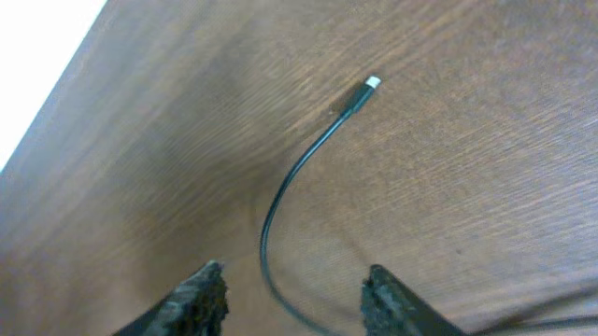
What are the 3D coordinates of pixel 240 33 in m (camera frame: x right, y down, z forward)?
(-0.047, -0.113, 0.256)

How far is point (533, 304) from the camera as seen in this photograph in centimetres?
17.1

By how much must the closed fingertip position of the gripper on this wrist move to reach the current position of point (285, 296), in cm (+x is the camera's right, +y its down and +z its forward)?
(-0.9, 7.3, 15.8)

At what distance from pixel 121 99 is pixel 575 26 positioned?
1.278 feet

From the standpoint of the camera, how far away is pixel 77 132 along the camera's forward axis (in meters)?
0.394

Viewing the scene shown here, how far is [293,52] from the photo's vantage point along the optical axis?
233mm

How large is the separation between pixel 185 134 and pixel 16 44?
0.228 m

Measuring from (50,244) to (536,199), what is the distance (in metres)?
0.590

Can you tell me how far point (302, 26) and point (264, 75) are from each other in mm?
47

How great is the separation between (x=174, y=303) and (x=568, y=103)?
203 mm

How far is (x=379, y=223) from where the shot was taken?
0.210 meters

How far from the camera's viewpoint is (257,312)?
0.268 m

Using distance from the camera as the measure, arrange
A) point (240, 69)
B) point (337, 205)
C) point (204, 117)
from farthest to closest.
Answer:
1. point (204, 117)
2. point (240, 69)
3. point (337, 205)

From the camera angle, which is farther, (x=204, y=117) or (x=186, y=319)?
(x=204, y=117)

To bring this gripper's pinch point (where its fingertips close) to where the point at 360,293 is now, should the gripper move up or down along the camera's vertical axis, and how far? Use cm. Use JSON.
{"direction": "down", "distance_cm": 5.8}

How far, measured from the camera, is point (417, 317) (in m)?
0.064

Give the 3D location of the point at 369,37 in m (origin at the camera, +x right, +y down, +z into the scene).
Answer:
(0.050, -0.088, 0.205)

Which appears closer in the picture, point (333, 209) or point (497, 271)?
point (497, 271)

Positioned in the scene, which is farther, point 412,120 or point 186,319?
point 412,120

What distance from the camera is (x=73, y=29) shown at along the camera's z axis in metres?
0.345

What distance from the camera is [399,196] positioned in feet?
0.665

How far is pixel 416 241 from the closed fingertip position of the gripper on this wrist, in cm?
13.2

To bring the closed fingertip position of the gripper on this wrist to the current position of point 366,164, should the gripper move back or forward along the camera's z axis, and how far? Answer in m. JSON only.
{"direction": "forward", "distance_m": 0.117}

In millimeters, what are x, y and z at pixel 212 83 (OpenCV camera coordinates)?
(-76, -76, 275)

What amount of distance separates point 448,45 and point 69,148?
1.510ft

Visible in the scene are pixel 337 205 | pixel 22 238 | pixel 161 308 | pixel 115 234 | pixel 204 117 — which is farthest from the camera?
pixel 22 238

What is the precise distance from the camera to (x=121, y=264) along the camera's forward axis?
366 millimetres
